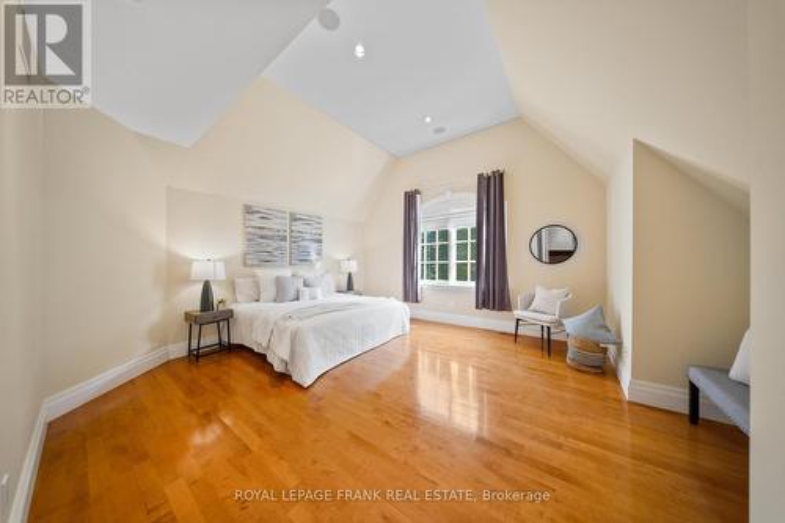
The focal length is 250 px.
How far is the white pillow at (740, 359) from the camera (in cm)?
147.4
